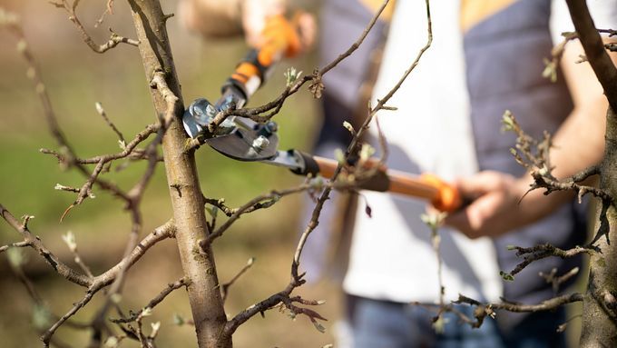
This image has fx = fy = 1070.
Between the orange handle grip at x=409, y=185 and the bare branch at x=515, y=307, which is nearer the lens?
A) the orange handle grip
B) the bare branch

B

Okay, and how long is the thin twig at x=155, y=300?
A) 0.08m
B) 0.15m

B

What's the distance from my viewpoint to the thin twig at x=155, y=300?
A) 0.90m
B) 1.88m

B

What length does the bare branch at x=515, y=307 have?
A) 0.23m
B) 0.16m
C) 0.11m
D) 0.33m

A

